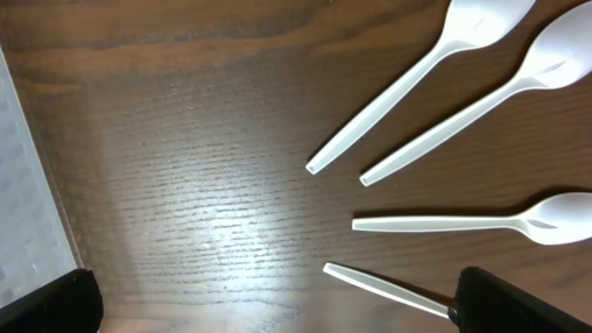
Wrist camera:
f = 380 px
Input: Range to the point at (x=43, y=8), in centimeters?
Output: ~20.1 cm
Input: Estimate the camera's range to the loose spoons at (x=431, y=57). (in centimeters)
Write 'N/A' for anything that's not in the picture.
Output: ~21.3 cm
